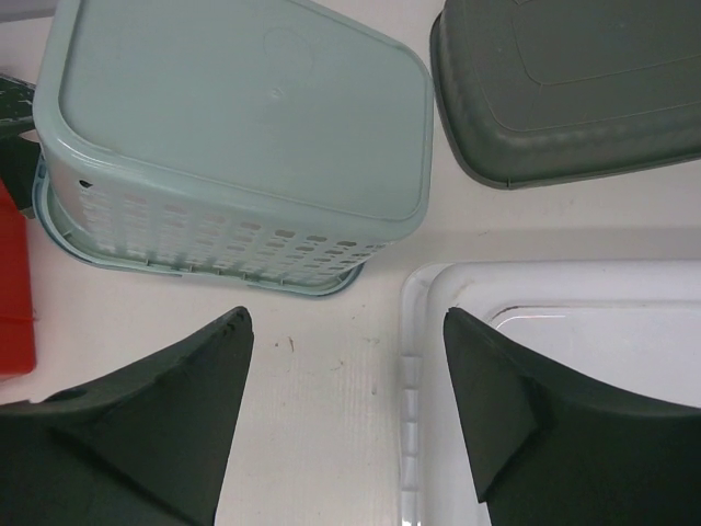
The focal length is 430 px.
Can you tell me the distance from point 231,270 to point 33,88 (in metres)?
0.180

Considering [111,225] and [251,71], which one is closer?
[251,71]

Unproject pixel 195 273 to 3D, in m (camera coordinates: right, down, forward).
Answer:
(-0.133, 0.006, 0.361)

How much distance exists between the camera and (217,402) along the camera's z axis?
0.367 ft

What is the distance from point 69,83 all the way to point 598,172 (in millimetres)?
455

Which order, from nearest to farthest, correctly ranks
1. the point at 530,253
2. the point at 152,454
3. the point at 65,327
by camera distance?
the point at 152,454 → the point at 530,253 → the point at 65,327

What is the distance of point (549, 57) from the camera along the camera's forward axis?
1.360ft

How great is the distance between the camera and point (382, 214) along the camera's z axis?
0.271m

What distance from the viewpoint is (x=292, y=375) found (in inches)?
17.23

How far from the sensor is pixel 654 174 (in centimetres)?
43.2

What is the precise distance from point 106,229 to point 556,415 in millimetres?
300

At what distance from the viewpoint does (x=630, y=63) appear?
1.316 feet

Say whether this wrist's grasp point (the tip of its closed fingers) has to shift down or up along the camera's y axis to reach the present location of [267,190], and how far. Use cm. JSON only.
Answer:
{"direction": "up", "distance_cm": 6.1}

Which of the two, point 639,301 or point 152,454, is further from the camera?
point 639,301

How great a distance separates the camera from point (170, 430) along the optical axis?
0.274ft

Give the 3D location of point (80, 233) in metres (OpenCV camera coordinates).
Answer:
(-0.205, -0.024, 0.318)

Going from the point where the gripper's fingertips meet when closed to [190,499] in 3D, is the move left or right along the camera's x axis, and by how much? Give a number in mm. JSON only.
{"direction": "left", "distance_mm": 34}

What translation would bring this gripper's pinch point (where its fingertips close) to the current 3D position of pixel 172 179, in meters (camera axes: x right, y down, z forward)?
(-0.094, -0.064, 0.075)

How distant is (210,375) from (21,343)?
0.495 m

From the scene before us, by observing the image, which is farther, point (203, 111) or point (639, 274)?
point (639, 274)

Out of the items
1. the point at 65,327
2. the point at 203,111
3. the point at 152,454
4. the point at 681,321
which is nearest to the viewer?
the point at 152,454

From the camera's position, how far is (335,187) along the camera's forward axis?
26.0 cm

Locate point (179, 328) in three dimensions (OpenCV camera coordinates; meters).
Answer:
(-0.191, 0.068, 0.467)

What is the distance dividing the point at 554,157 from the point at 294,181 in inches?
11.39

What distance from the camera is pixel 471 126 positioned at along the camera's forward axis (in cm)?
42.5

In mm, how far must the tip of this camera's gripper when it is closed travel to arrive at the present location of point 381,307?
294

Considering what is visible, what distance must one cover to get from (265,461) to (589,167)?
44.1cm
